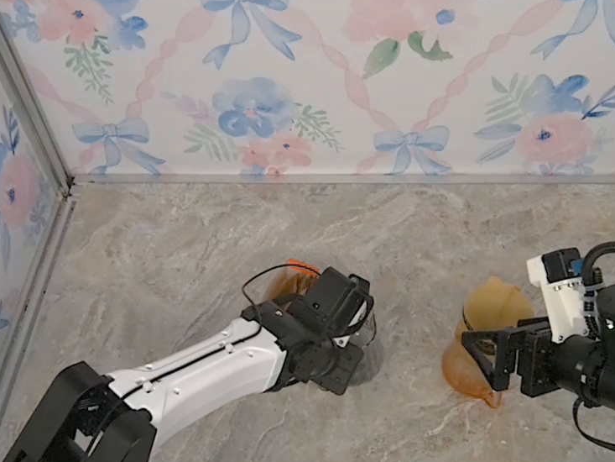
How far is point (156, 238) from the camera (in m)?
1.148
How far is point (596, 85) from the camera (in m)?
1.135
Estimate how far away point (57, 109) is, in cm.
115.6
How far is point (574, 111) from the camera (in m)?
1.175
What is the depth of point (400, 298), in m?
1.069
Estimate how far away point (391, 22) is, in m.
1.034
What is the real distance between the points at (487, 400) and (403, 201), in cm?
44.3
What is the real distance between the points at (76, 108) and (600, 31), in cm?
93.2
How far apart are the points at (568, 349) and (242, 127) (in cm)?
77.0
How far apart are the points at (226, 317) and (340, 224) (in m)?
0.281
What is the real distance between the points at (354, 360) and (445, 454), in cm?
22.2
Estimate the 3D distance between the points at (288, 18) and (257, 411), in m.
0.627
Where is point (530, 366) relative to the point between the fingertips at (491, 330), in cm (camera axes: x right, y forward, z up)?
1.1, -10.8, -2.1
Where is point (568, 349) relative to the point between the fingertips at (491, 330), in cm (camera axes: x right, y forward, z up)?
4.8, -10.9, -0.4
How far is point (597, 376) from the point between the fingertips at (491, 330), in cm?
15.8
